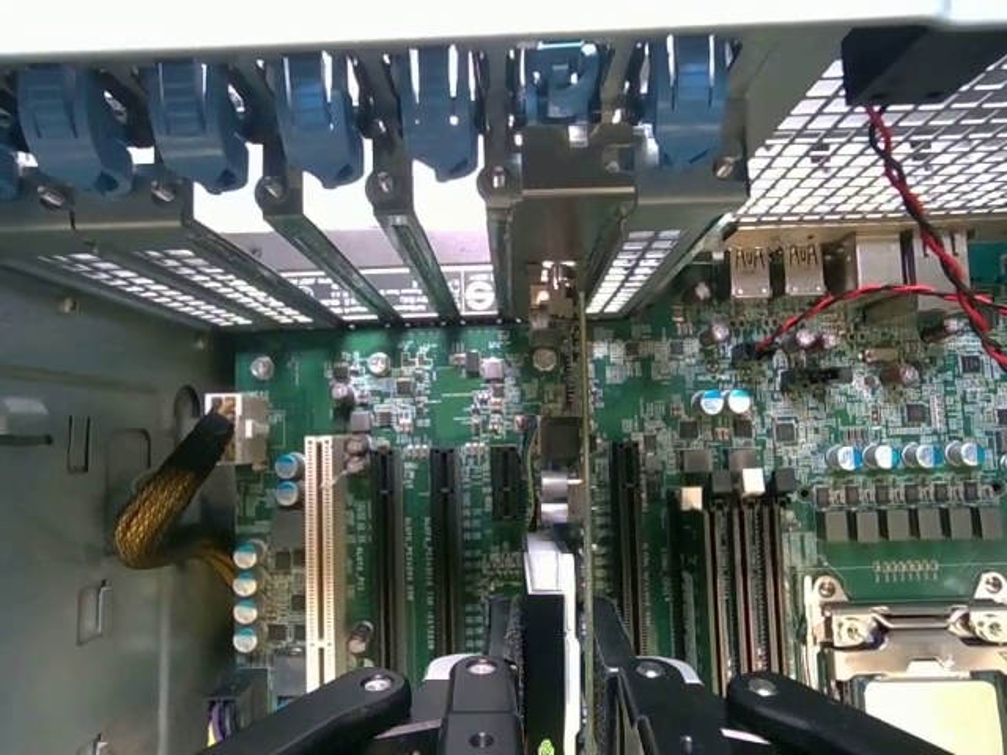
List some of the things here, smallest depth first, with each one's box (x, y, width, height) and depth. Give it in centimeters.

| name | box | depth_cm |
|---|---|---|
| blue plastic clip | [644, 35, 85, 136] | 9.7 |
| blue plastic clip | [17, 64, 117, 133] | 9.7 |
| blue plastic clip | [271, 53, 92, 136] | 9.8 |
| blue plastic clip | [143, 60, 106, 133] | 9.8 |
| blue plastic clip | [395, 47, 83, 135] | 9.9 |
| blue plastic clip | [522, 41, 79, 83] | 10.1 |
| green computer motherboard | [236, 294, 771, 408] | 20.1 |
| white PCI slot | [304, 436, 42, 256] | 20.5 |
| black memory slot | [700, 505, 38, 190] | 20.7 |
| black memory slot | [757, 500, 28, 173] | 20.8 |
| black memory slot | [729, 506, 34, 167] | 20.8 |
| black PCI slot | [609, 442, 38, 212] | 21.0 |
| black memory slot | [667, 492, 19, 167] | 21.1 |
| black PCI slot | [430, 448, 34, 208] | 21.2 |
| black PCI slot | [489, 445, 33, 76] | 21.3 |
| black PCI slot | [370, 448, 38, 224] | 21.4 |

